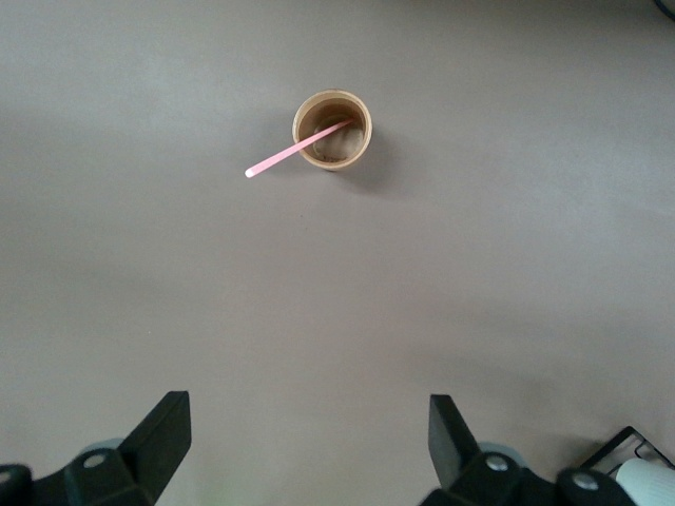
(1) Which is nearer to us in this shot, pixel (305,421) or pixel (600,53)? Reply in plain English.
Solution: Looks like pixel (600,53).
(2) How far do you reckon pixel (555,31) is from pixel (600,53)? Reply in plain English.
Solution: That's roughly 6.5 centimeters.
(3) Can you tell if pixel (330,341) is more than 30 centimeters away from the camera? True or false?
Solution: True
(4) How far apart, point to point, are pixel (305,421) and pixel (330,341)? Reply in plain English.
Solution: Looks like 13.5 centimeters.
